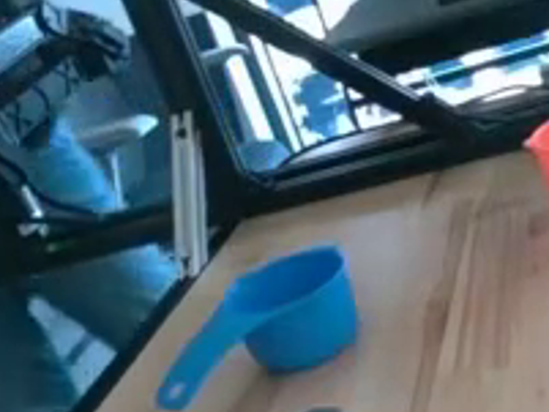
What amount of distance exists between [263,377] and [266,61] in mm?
399

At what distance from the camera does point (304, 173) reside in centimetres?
83.7

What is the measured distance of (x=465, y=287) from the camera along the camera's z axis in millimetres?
530

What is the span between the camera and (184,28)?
775 millimetres

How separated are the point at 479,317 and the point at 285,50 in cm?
34.7

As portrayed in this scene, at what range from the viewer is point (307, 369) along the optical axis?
51.0cm

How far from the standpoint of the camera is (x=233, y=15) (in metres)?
0.76

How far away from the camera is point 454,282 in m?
0.54

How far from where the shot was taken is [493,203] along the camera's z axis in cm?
63.7

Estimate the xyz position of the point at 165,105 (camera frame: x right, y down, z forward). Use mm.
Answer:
(-90, -86, 805)

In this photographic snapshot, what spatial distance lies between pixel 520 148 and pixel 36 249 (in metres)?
0.49

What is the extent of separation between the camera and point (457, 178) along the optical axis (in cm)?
71.5

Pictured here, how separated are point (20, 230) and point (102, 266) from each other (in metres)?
0.09

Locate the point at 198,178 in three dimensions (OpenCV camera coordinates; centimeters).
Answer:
(-6.2, -2.2, 78.3)

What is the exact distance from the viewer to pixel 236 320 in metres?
0.50

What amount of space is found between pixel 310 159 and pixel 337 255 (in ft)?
1.08

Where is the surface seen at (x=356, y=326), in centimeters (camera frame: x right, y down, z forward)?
(5.0, 7.1, 52.3)
